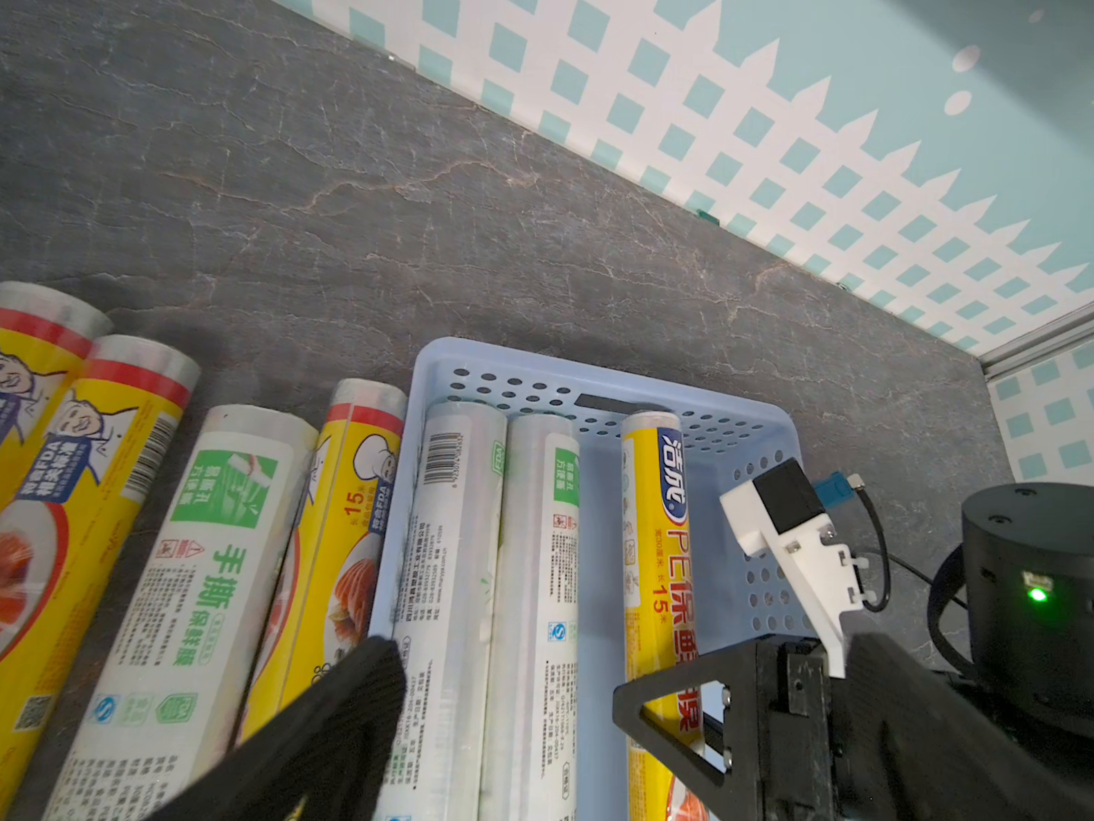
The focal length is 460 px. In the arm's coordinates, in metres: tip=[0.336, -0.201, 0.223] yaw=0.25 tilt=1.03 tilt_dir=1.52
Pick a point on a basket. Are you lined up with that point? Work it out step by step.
Basket: at (738, 434)
Going straight down, the gripper lands at: (471, 667)
Gap right in the picture ≈ 0.173 m
Gap up in the picture ≈ 0.143 m
Picture right, in the arm's axes = (cos(yaw), sin(yaw)) = (cos(0.25), sin(0.25)) = (0.969, 0.247)
Picture up, in the arm's axes = (-sin(yaw), cos(yaw)) = (-0.247, 0.969)
Move = gap right · picture right + gap up · picture up = 0.173 · (0.969, 0.247) + 0.143 · (-0.247, 0.969) = (0.132, 0.181) m
Goal = tip + move = (0.336, -0.201) + (0.132, 0.181) = (0.468, -0.020) m
Distance to move = √(0.132² + 0.181²) = 0.224 m
Lined up (within 0.02 m)? 0.224 ≥ 0.02, so no
